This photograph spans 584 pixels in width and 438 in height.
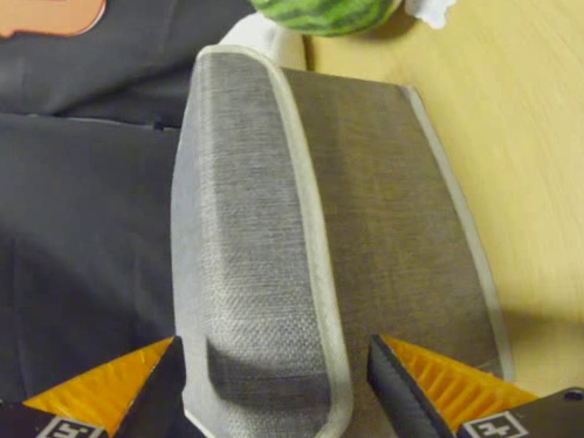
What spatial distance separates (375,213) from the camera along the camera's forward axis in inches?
8.21

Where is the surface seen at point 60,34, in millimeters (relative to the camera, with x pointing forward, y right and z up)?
(656, -550, 474)

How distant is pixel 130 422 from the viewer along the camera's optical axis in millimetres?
85

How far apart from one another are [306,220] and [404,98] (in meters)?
0.175

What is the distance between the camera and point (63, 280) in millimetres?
840

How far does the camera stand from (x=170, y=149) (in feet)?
3.189

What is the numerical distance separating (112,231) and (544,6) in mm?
987

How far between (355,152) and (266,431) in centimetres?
17.8

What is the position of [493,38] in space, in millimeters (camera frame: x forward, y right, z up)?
(210, 145, 141)

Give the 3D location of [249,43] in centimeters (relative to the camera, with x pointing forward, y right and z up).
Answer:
(44.0, -5.5, 25.9)

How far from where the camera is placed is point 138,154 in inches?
37.07

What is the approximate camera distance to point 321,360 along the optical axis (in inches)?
5.35

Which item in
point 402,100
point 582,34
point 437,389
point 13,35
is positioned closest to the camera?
point 437,389

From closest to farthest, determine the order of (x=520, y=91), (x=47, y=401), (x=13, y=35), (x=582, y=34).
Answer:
(x=47, y=401)
(x=582, y=34)
(x=520, y=91)
(x=13, y=35)

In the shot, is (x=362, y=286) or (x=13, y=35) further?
(x=13, y=35)

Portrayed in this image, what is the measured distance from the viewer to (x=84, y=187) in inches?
34.83

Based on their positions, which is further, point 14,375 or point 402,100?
point 14,375

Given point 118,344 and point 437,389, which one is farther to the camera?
point 118,344

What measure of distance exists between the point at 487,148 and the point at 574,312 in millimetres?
140

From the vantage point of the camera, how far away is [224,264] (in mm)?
146

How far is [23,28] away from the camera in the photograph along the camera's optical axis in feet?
1.996

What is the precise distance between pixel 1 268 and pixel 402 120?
102.6 centimetres

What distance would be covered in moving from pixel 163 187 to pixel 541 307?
0.927 m
